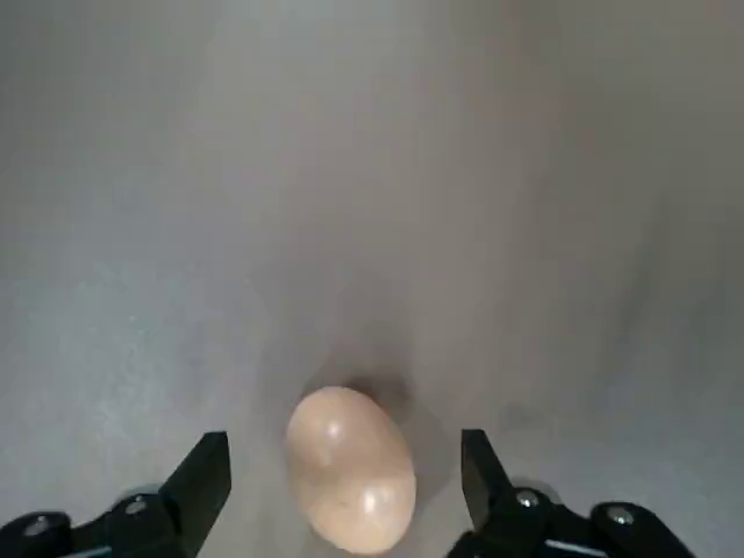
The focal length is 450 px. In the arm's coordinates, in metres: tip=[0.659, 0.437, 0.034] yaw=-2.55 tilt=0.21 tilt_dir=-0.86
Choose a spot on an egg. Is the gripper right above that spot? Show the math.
Egg: pixel (349, 469)
Where the gripper would land: (348, 438)
Gap right in the image ≈ 0.002 m
Gap up in the image ≈ -0.006 m
Image right, in the arm's axes = (cos(yaw), sin(yaw)) = (cos(-2.55), sin(-2.55)) = (-0.830, -0.558)
Image up, in the arm's axes = (-sin(yaw), cos(yaw)) = (0.558, -0.830)
Move = gap right × image right + gap up × image up = 0.002 × (-0.830, -0.558) + (-0.006) × (0.558, -0.830) = (-0.005, 0.004) m
Goal = tip + move = (0.659, 0.437) + (-0.005, 0.004) = (0.654, 0.441) m
Length of the move = √((-0.005)² + 0.004²) = 0.006 m
Lined up (within 0.02 m)? 0.006 < 0.02, so yes
